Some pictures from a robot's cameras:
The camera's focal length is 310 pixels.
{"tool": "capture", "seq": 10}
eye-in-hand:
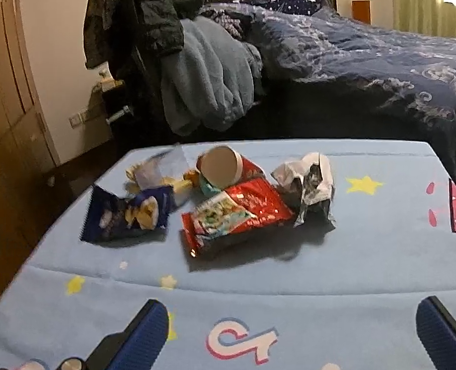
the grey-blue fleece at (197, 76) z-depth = 81.1 cm
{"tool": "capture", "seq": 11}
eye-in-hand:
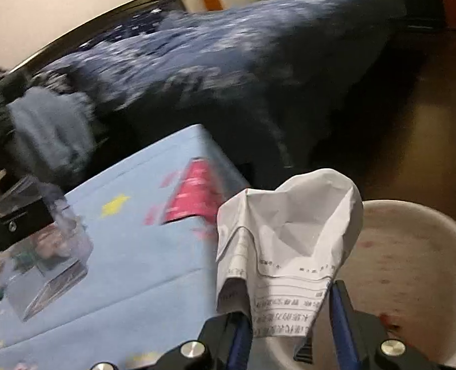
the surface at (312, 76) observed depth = 84.3 cm
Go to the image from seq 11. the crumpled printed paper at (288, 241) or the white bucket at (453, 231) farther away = the white bucket
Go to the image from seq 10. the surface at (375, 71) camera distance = 67.7 cm
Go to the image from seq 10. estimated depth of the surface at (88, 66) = 98.9 cm
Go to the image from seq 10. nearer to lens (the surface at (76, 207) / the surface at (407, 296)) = the surface at (407, 296)
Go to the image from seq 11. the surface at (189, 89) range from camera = 68.9 cm
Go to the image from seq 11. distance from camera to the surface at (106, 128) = 101.6 cm
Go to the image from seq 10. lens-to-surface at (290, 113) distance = 94.7 cm
